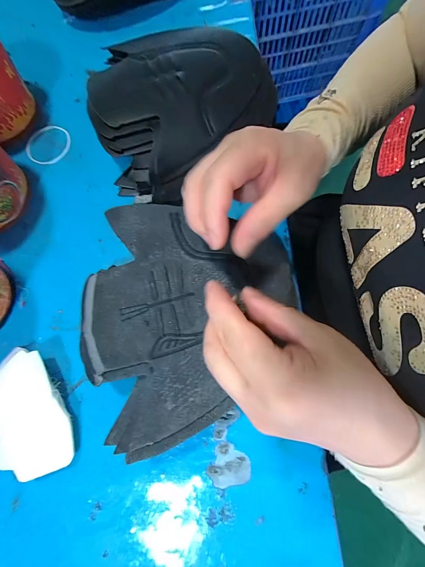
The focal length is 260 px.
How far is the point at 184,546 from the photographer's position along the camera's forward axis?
21.0 centimetres

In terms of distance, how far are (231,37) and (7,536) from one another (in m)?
0.529

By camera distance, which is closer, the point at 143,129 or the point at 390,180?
the point at 390,180

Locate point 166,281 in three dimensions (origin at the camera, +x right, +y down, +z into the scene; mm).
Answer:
(-41, -2, 231)

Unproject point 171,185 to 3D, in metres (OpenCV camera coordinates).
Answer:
(-0.043, -0.104, 0.271)

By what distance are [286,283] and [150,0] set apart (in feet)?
1.483

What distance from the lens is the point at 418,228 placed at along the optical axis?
0.518ft

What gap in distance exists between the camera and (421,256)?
0.157 metres

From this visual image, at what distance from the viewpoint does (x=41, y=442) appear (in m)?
0.219

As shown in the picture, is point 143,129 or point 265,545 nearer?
point 265,545

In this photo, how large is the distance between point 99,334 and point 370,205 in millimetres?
233

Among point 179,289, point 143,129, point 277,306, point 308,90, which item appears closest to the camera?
point 277,306

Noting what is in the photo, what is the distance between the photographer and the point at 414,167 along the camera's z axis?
0.159 meters

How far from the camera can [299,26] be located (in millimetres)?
641

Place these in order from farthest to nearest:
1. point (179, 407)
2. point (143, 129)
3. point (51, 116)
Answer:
point (51, 116) > point (143, 129) > point (179, 407)

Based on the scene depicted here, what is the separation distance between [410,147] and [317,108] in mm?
92

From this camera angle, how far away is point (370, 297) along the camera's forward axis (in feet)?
0.623

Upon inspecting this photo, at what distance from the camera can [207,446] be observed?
0.229 m

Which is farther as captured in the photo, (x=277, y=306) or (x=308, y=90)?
(x=308, y=90)

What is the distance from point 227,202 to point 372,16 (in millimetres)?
884

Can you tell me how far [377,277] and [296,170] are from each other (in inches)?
3.68

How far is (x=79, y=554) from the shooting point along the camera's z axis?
0.211m

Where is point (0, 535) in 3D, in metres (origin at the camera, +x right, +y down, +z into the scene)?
(-0.178, 0.211, 0.216)
